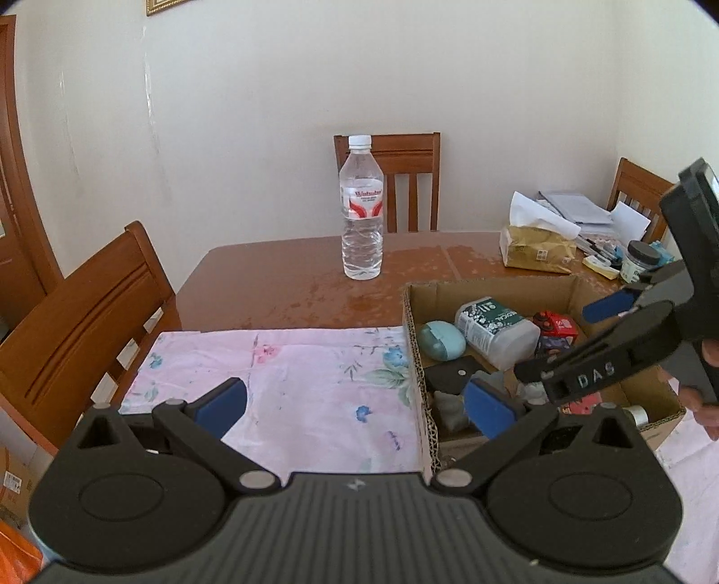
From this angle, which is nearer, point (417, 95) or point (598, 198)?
point (417, 95)

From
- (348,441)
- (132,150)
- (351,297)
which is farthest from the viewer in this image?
(132,150)

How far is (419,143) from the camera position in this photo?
1.099 meters

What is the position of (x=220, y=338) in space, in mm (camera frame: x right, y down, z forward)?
(-178, 48, 414)

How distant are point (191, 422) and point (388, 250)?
55.4 cm

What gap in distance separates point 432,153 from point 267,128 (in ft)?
2.019

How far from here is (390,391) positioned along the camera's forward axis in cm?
34.2

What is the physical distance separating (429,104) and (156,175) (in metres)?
1.129

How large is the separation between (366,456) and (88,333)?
16.74 inches

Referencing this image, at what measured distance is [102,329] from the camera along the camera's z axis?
0.403 meters

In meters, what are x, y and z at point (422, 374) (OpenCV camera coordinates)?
(0.054, 0.059, 0.267)

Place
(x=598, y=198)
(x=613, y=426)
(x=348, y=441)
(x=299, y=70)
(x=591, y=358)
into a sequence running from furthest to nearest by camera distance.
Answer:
(x=598, y=198), (x=299, y=70), (x=348, y=441), (x=591, y=358), (x=613, y=426)

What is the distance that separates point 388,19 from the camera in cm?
87.0

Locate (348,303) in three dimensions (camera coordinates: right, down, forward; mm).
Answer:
(-10, 3, 478)

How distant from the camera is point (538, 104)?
1.028 m

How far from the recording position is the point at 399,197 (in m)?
1.210

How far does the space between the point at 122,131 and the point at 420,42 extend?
124.4 cm

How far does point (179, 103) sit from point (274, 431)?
1.284 meters

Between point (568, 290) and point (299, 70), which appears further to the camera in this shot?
point (299, 70)

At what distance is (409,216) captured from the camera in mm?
1238

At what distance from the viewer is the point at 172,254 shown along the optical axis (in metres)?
1.372

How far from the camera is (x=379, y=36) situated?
0.911 meters
